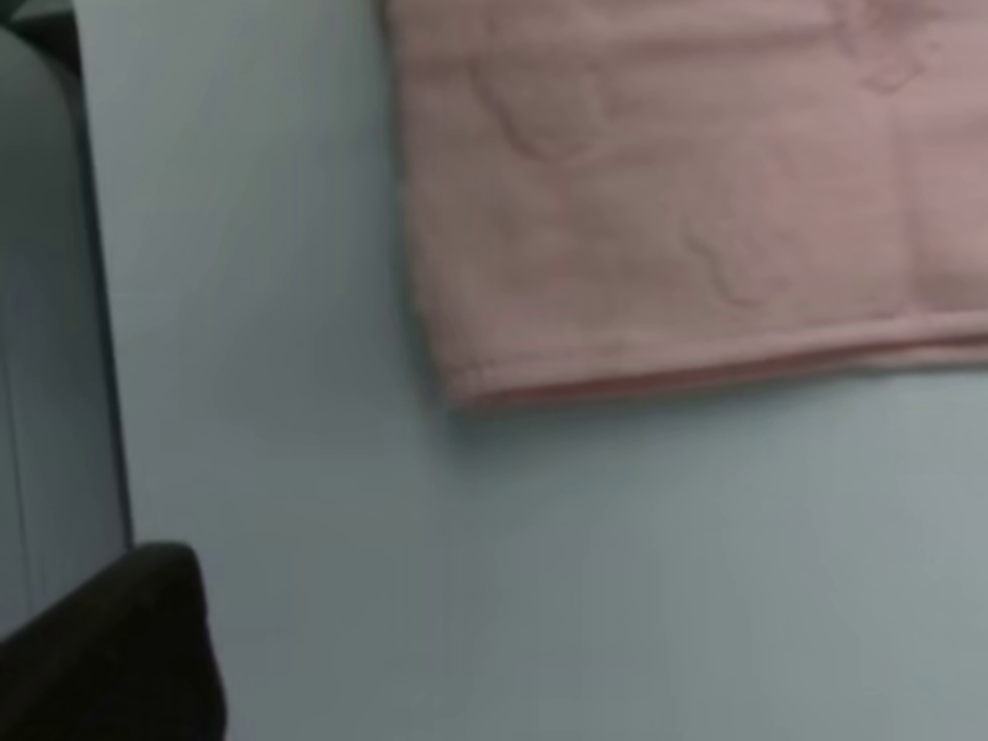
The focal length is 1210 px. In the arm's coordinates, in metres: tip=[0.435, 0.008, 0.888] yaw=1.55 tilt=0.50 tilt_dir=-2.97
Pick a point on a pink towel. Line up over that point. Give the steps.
Pink towel: pixel (791, 76)
Going straight down, the gripper lands at: (701, 467)
Offset right in the image ≈ 0.021 m
Offset up in the image ≈ 0.087 m
Image right, in the arm's axes = (cos(yaw), sin(yaw)) = (cos(1.55), sin(1.55)) = (0.021, 1.000)
Image up, in the arm's axes = (-sin(yaw), cos(yaw)) = (-1.000, 0.021)
Move = offset right · image right + offset up · image up = 0.021 · (0.021, 1.000) + 0.087 · (-1.000, 0.021) = (-0.087, 0.023) m
Goal = tip + move = (0.435, 0.008) + (-0.087, 0.023) = (0.348, 0.031) m
Length of the move = √((-0.087)² + 0.023²) = 0.090 m
Lined up to begin with (within 0.02 m)? 0.090 ≥ 0.02, so no
